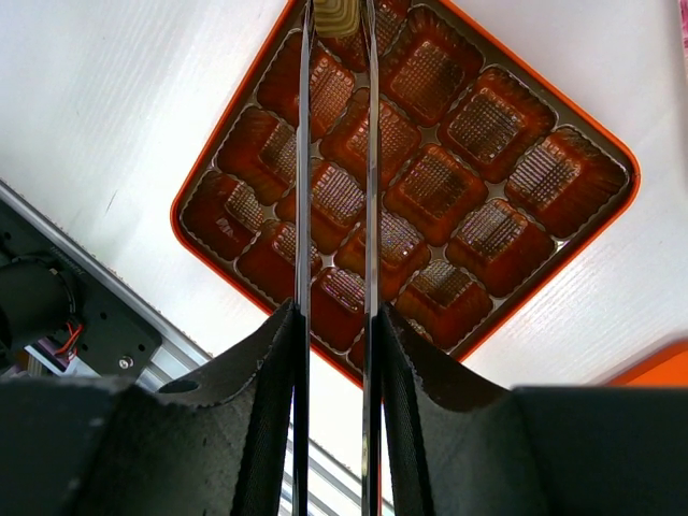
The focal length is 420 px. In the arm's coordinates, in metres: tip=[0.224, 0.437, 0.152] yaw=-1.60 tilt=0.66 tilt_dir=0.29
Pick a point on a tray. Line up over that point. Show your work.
Tray: at (502, 177)
Where the gripper would land: (385, 240)
Offset right in the picture ≈ 0.065 m
Offset up in the picture ≈ 0.040 m
Picture right, in the arm's axes = (cos(yaw), sin(yaw)) = (cos(-1.60), sin(-1.60)) = (-0.029, -1.000)
Picture up, in the arm's axes = (-sin(yaw), cos(yaw)) = (1.000, -0.029)
Move = offset right × picture right + offset up × picture up = 0.065 × (-0.029, -1.000) + 0.040 × (1.000, -0.029) = (0.038, -0.066) m
Target = tip + move = (0.224, 0.437) + (0.038, -0.066) = (0.262, 0.371) m
Length of the move = √(0.038² + (-0.066)²) = 0.076 m
Already lined up (within 0.02 m)? 0.076 ≥ 0.02, so no
